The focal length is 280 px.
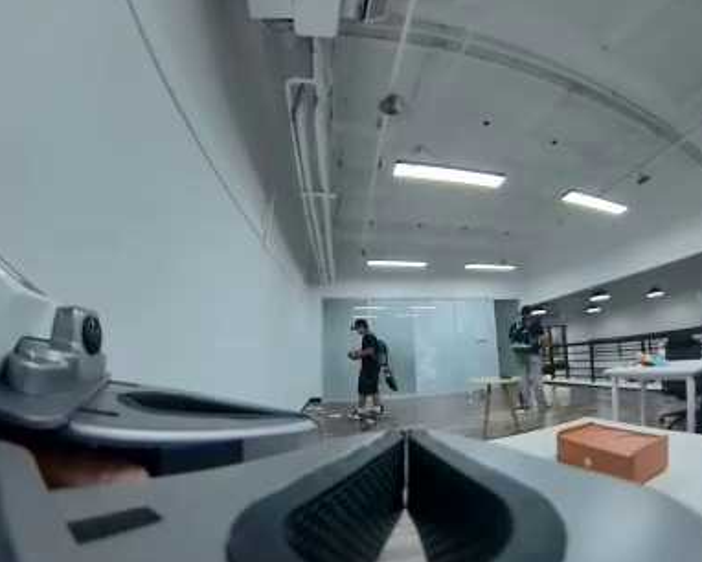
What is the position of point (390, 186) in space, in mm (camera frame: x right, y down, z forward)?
(587, -1492, 4224)

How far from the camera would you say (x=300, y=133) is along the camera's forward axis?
81.08 inches

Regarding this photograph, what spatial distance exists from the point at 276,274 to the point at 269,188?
3.173 feet

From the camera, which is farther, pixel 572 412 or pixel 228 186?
pixel 572 412

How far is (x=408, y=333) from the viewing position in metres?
5.946

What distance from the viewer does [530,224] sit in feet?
16.089

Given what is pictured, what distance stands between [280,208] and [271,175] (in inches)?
21.35

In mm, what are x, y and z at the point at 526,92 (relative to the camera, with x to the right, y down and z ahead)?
(1692, -1985, 2175)

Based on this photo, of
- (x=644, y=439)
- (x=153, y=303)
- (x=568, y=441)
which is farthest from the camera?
(x=153, y=303)

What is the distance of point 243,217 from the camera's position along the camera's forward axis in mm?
2199

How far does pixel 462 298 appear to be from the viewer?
605.0cm

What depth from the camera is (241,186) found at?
6.923ft

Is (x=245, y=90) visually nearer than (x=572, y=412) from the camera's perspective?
Yes

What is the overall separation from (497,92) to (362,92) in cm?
137.6

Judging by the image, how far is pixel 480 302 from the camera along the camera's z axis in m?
6.025

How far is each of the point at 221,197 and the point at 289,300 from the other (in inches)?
90.39

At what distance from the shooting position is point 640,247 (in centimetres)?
305.3

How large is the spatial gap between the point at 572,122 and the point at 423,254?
166.46 inches

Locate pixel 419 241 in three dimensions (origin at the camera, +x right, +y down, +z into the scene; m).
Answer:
(1.514, -0.894, 6.017)

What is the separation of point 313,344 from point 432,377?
271.1 cm

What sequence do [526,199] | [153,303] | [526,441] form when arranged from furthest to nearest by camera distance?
[526,199], [153,303], [526,441]

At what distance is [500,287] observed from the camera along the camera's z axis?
6115 millimetres

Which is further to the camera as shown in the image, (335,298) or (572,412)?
(335,298)
